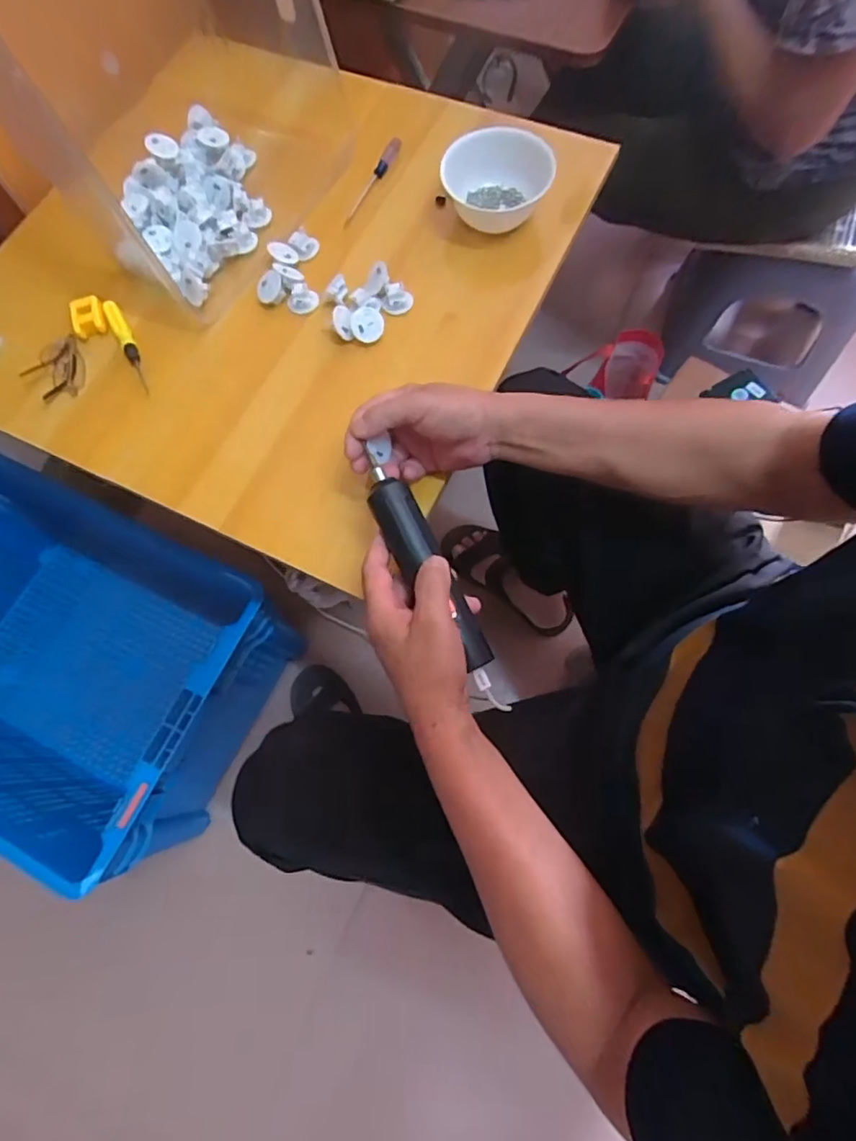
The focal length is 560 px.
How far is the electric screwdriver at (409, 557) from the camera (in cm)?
43.6
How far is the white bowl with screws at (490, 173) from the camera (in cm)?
59.0
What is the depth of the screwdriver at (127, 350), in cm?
57.6
